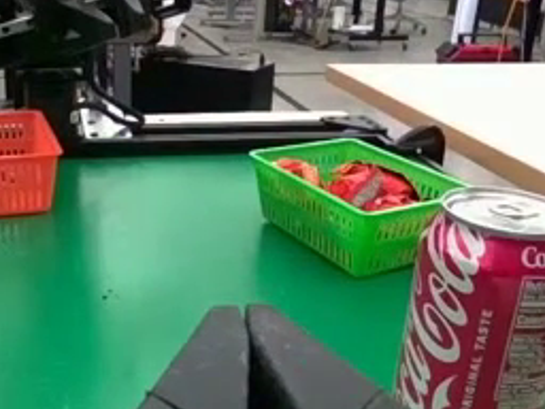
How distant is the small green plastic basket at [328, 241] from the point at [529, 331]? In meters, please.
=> 0.232 meters.
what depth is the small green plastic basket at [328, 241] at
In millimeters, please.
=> 515 millimeters.
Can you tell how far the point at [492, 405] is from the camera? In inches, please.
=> 12.0 inches.
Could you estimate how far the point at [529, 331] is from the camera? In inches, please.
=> 11.5 inches.
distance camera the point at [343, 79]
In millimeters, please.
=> 1155 millimeters.
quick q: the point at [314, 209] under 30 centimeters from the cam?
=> No.
